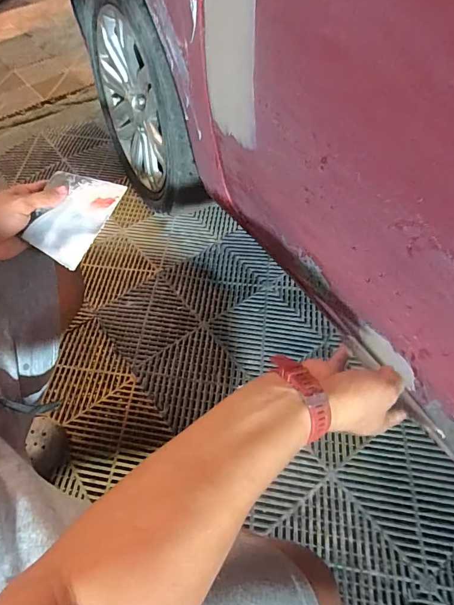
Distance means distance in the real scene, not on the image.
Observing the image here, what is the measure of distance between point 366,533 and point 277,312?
465 millimetres

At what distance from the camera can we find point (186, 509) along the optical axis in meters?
0.25

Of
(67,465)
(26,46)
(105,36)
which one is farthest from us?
(26,46)

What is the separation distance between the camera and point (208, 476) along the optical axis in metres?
0.27

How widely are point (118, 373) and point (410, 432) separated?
0.61m

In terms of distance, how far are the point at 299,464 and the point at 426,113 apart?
62.4cm

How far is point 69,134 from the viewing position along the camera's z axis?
1.26 meters

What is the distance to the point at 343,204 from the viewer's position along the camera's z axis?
1.359 feet

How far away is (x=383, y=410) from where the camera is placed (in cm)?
35.6

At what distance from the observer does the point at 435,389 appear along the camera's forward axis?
0.40 m

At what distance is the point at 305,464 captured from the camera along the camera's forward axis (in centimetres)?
72.8

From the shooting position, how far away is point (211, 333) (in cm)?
87.3

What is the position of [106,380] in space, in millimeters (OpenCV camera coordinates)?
(-274, 174, 803)

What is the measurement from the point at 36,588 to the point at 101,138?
1338 mm

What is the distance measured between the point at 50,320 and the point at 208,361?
42.9 centimetres

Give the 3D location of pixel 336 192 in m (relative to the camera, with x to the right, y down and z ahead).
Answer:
(0.114, -0.119, 0.414)

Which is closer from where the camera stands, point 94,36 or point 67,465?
point 67,465

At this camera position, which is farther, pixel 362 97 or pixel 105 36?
pixel 105 36

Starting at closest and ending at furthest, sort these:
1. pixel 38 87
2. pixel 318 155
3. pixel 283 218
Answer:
pixel 318 155 → pixel 283 218 → pixel 38 87

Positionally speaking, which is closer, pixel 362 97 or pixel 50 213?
pixel 362 97

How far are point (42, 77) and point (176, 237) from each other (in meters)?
1.22

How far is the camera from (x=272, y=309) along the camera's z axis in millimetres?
924

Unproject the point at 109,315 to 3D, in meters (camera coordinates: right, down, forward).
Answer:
(-0.296, 0.032, 0.891)
